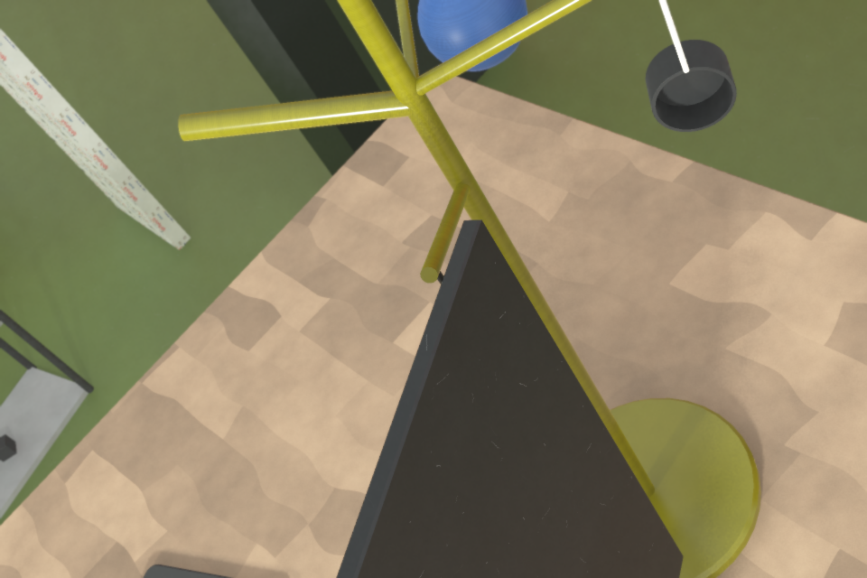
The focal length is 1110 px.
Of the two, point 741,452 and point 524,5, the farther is point 741,452.
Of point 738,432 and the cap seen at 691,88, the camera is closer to the cap seen at 691,88.
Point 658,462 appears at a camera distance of 32 inches.
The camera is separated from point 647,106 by 87 inches.
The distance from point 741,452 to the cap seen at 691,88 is 13 inches.
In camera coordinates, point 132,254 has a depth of 104 inches.
